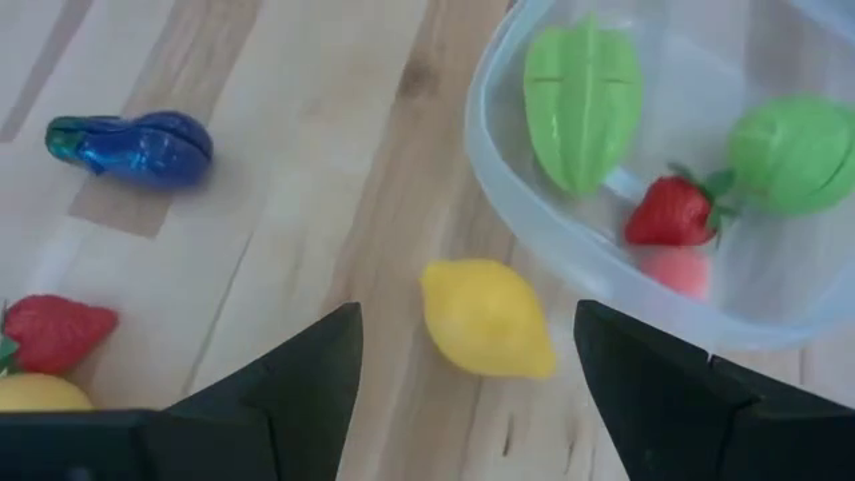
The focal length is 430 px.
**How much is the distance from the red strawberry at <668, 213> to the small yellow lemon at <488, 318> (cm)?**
My estimate is 8.8cm.

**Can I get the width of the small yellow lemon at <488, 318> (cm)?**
Looks like 4.7cm.

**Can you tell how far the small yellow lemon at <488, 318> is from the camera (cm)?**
It's roughly 16.2cm from the lens.

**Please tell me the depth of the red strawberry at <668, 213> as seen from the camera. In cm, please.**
The depth is 17.8cm.

